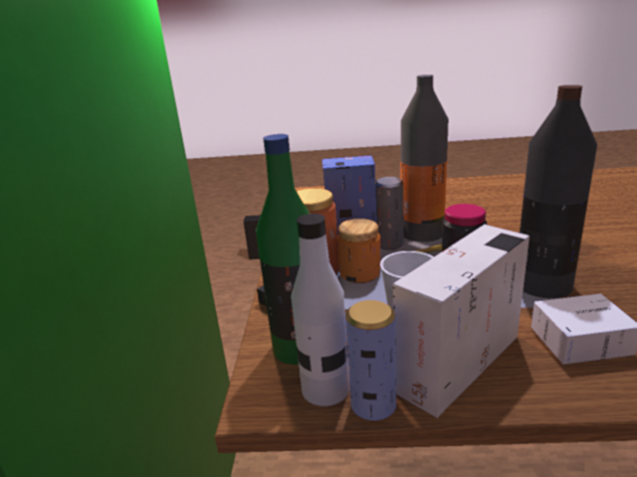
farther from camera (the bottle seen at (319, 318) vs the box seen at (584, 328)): The box
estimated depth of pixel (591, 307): 650 mm
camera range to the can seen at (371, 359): 515 mm
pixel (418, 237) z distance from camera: 964 mm
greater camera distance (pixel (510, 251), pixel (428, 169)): Pixel (428, 169)
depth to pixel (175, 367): 1149 mm
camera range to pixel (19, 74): 643 mm
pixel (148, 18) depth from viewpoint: 1102 mm
